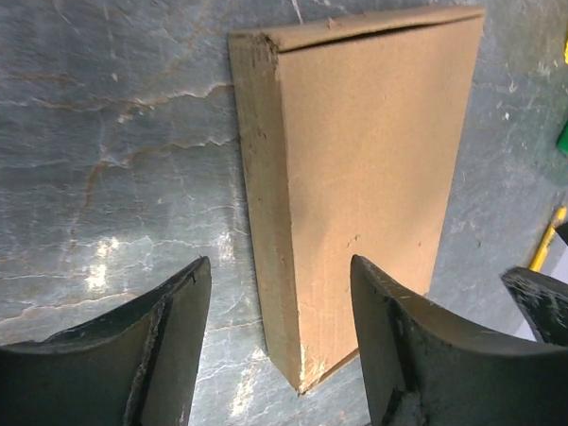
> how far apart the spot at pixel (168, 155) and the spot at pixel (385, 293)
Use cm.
About 10.0 cm.
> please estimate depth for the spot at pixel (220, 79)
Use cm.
About 15.2 cm.
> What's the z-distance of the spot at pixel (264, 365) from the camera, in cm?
About 24.9 cm.
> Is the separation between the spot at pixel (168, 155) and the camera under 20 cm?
Yes.
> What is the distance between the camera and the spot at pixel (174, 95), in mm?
About 143 mm.
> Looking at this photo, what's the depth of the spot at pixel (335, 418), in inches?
About 14.1 in.
